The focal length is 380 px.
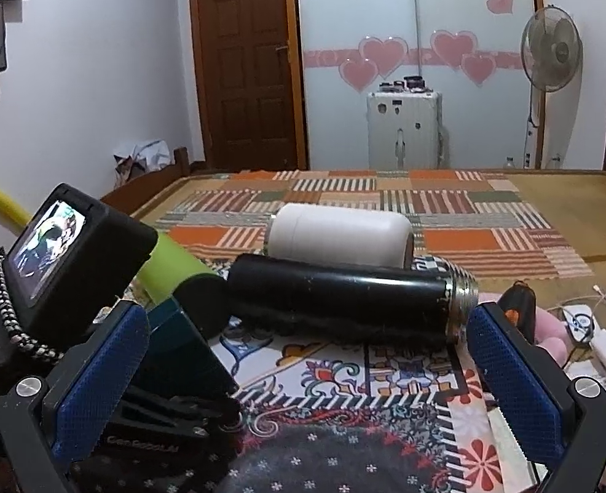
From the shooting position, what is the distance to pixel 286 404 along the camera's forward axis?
258 mm

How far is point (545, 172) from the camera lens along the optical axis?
129.8 centimetres

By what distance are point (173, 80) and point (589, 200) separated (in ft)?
8.942

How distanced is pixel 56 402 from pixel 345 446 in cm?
19.6

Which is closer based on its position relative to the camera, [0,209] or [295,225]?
[295,225]

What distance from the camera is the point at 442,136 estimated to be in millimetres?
2076

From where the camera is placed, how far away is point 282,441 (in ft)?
0.739

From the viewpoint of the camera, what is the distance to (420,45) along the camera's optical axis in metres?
1.871

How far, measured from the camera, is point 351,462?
20.6 centimetres

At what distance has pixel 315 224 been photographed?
1.181 ft

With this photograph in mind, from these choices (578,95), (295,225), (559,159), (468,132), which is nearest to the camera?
(295,225)

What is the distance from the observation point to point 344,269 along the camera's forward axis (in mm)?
304

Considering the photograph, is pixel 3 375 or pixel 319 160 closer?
pixel 3 375

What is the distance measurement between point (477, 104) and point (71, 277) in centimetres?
229.1

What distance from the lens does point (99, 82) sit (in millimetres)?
1714

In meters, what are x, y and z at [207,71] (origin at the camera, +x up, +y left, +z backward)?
(1.361, 0.761, -2.700)

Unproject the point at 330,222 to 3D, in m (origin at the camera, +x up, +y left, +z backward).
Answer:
(0.022, -0.026, -0.356)

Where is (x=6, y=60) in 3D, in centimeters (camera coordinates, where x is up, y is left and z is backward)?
(70.5, 122.0, -105.3)

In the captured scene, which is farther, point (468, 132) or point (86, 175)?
point (468, 132)

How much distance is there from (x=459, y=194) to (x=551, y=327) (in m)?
0.736

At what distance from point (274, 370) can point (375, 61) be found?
6.808 feet

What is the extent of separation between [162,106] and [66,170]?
110.3cm

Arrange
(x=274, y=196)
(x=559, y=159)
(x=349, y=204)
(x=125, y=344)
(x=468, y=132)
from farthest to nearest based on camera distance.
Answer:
1. (x=468, y=132)
2. (x=559, y=159)
3. (x=274, y=196)
4. (x=349, y=204)
5. (x=125, y=344)
